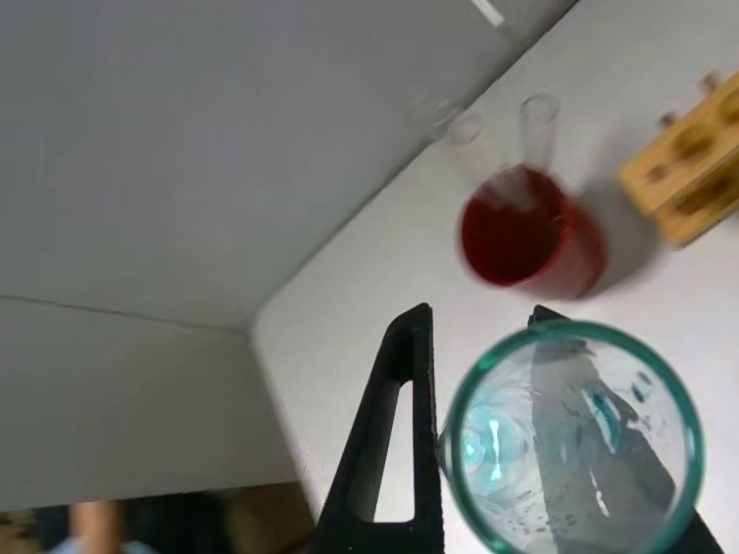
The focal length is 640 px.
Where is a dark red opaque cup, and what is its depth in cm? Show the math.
Position in the image: (533, 249)
Endpoints: (463, 213), (604, 252)
Size in the image = sqrt((604 - 463)^2 + (252 - 213)^2) = 146 px
Physical size: about 10.2 cm
Distance from the camera = focal length * physical size / size in the image = 640 * 10.2 / 146 = 44.7 cm
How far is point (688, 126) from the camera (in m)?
0.355
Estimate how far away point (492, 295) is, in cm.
51.9
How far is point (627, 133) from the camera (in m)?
0.468
